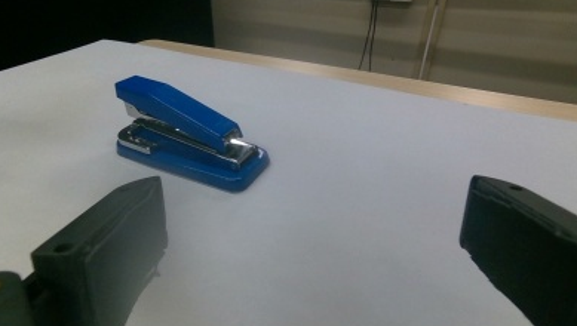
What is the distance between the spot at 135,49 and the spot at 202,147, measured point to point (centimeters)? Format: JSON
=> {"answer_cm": 37.4}
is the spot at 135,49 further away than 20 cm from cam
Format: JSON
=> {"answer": true}
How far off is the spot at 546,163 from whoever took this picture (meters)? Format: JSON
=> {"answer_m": 0.254}
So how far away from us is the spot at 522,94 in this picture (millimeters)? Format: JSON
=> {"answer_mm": 1288}
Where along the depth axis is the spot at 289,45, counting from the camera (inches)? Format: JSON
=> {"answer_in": 61.0}
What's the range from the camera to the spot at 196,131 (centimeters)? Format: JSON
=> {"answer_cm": 23.8}
